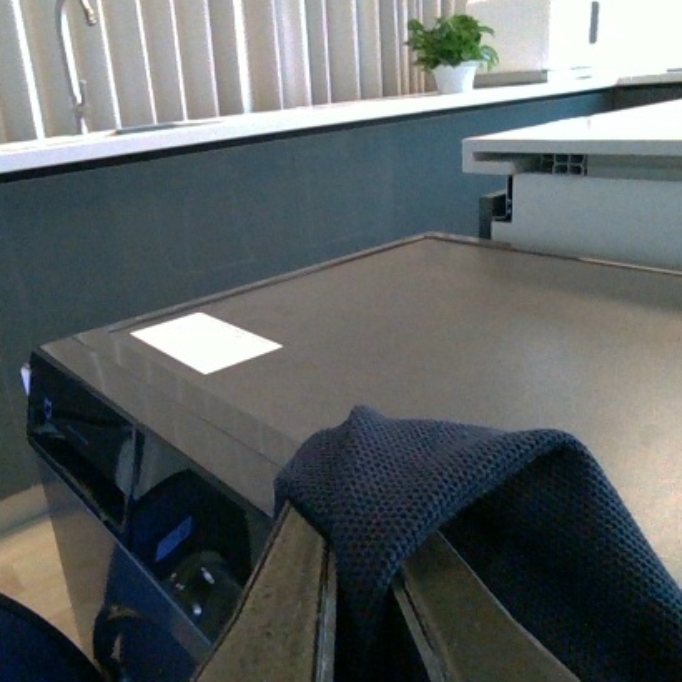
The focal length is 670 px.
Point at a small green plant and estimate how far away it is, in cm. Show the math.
Position in the image: (453, 37)
Endpoints: (447, 17), (458, 92)
Apparent span = sqrt((458 - 447)^2 + (92 - 17)^2) = 76 px
Real span ≈ 26.5 cm
Depth = focal length * real span / apparent span = 670 * 26.5 / 76 = 233.6 cm
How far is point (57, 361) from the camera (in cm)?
52.7
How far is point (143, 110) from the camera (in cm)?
206.0
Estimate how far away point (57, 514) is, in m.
0.57
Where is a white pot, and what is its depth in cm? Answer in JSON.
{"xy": [454, 77], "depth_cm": 241.5}
